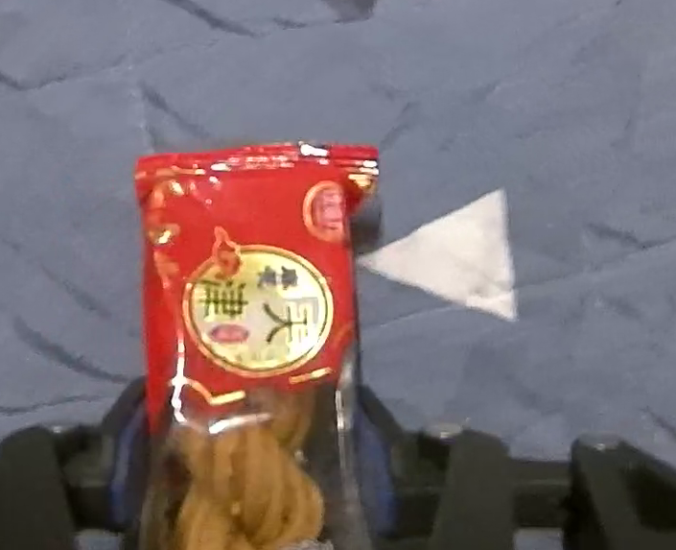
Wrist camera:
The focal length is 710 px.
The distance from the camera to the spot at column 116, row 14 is 0.227 metres.
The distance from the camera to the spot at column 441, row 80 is 0.219 metres.
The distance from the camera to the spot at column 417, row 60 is 0.222 metres.
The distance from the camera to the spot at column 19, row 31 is 0.222 metres.
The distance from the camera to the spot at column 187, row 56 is 0.223 metres.
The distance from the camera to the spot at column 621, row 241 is 0.200 metres.
